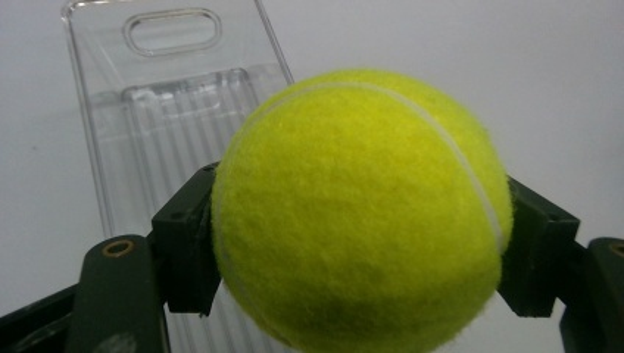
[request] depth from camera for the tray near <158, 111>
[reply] 23.3 centimeters
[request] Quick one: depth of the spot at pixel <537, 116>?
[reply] 30.2 centimeters
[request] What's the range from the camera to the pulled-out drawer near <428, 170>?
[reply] can't see any pulled-out drawer
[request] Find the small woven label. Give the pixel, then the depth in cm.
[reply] no small woven label in this image
